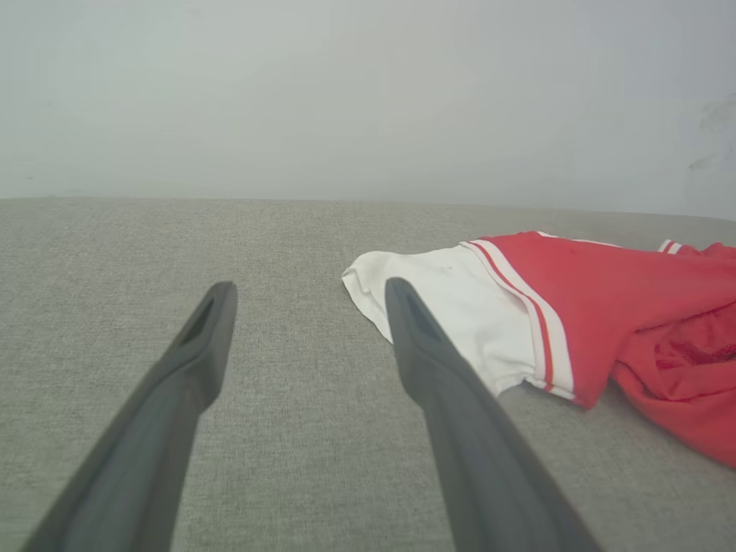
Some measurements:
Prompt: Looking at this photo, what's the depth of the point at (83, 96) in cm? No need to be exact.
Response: 44

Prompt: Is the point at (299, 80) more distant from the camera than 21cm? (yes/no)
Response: yes

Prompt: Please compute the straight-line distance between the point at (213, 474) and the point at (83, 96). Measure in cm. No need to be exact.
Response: 53

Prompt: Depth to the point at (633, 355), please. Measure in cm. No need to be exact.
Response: 21

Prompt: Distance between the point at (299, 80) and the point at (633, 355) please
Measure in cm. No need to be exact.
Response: 48

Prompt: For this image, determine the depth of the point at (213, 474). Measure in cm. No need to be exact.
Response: 15

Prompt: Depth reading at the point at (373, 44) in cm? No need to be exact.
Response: 48

